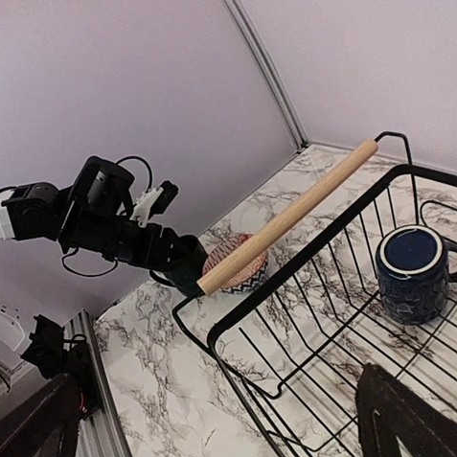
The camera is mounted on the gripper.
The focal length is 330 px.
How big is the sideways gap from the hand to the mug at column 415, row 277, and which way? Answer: Right: 20 cm.
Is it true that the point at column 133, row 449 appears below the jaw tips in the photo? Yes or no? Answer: Yes.
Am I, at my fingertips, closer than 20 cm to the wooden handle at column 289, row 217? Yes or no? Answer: No.
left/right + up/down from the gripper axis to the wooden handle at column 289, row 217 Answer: Right: 7 cm / down: 4 cm.
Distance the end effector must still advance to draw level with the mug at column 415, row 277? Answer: 17 cm.
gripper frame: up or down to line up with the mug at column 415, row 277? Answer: Down.
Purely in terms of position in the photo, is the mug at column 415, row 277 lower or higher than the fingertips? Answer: Higher.
